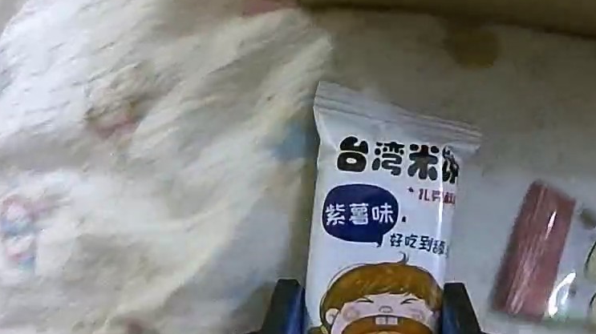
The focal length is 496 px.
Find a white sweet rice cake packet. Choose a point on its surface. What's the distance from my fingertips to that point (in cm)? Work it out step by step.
Where the fingertips would meet: at (366, 301), depth ≈ 13.1 cm
White sweet rice cake packet: at (382, 284), depth ≈ 10.7 cm
Ahead = object depth - fingertip depth = 10.7 - 13.1 = -2.4 cm
Right of the fingertips ≈ 0.3 cm
Down from the fingertips ≈ -1.0 cm
Straight-line distance = √(ahead² + right² + down²) = √((-2.4)² + 0.3² + (-1.0)²) = 2.6 cm
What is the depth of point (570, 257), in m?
0.127
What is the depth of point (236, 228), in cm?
11.9
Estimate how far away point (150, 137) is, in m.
0.126
